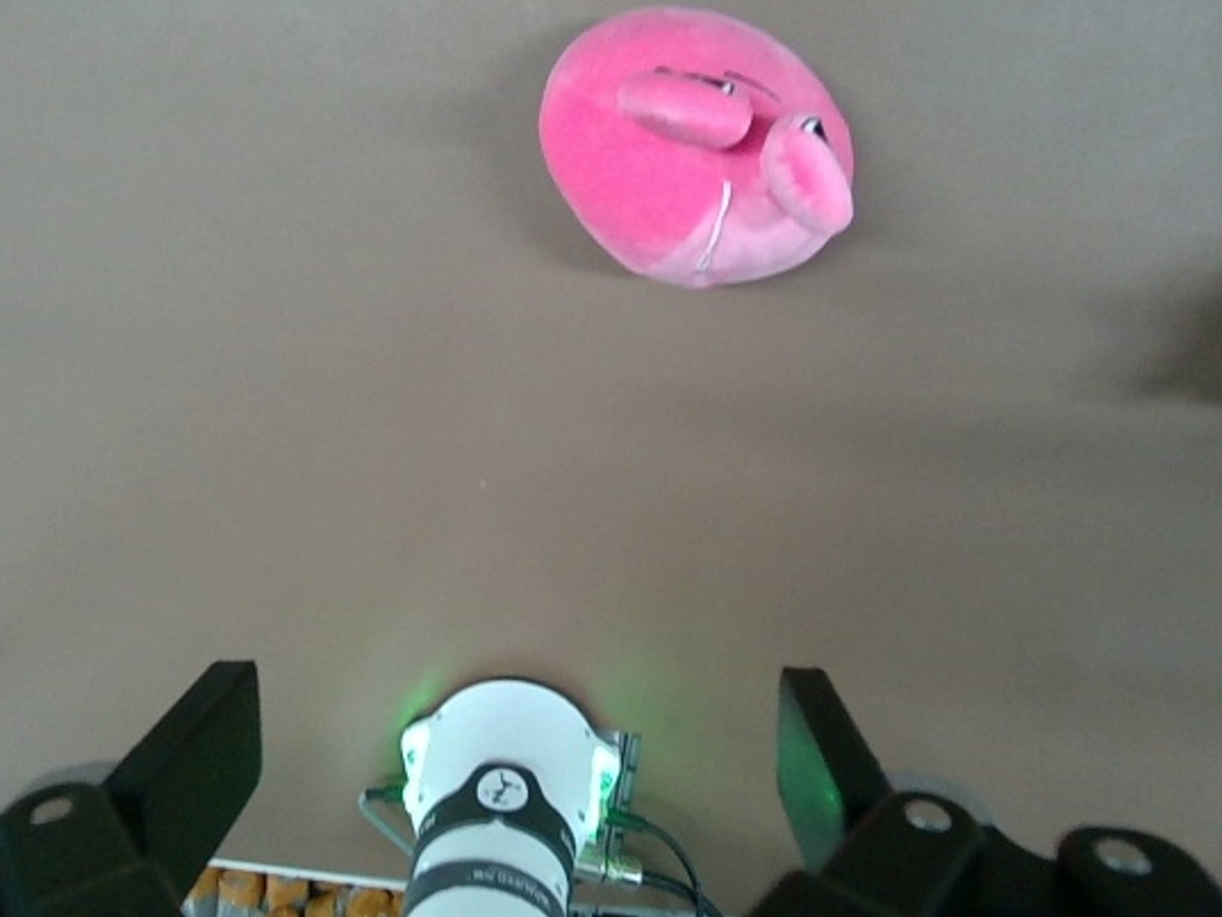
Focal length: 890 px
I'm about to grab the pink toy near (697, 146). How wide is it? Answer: ~151 millimeters
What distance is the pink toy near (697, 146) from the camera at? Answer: ~439 millimeters
